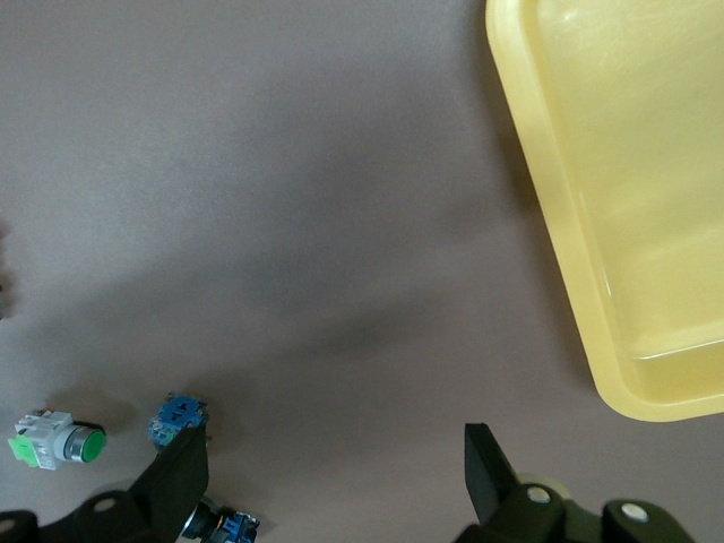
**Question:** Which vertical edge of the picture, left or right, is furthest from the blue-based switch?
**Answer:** right

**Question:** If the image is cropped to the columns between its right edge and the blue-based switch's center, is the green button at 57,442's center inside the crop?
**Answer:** no

